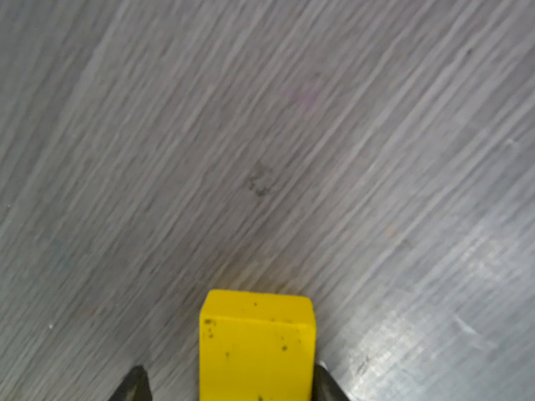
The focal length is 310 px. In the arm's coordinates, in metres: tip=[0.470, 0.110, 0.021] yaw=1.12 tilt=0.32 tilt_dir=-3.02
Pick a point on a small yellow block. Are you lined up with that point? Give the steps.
Small yellow block: at (257, 329)
Where the gripper would land: (238, 380)
Error right in the picture ≈ 0.006 m
Error up in the picture ≈ 0.024 m
Picture right, in the arm's axes = (cos(yaw), sin(yaw)) = (cos(1.12), sin(1.12)) = (0.436, 0.900)
Picture up, in the arm's axes = (-sin(yaw), cos(yaw)) = (-0.900, 0.436)
Move = error right * picture right + error up * picture up = 0.006 * (0.436, 0.900) + 0.024 * (-0.900, 0.436) = (-0.019, 0.016) m
New position = tip + move = (0.470, 0.110) + (-0.019, 0.016) = (0.451, 0.126) m
Distance to move = sqrt((-0.019)^2 + 0.016^2) = 0.025 m
Lined up (within 0.02 m)? 0.025 >= 0.02, so no
